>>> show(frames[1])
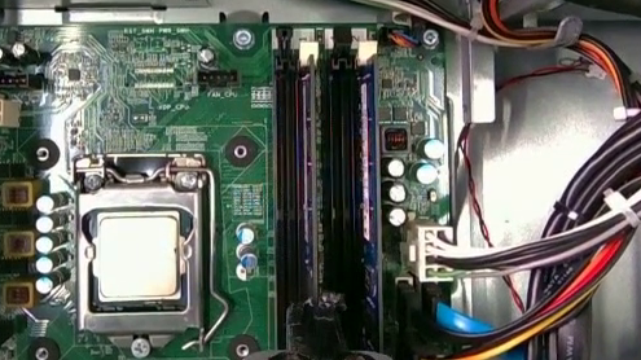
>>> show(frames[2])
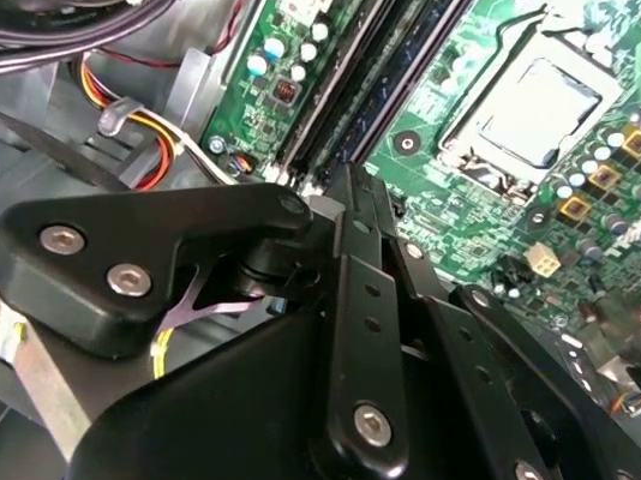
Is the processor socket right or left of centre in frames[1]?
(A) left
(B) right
A
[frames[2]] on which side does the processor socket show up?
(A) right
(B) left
A
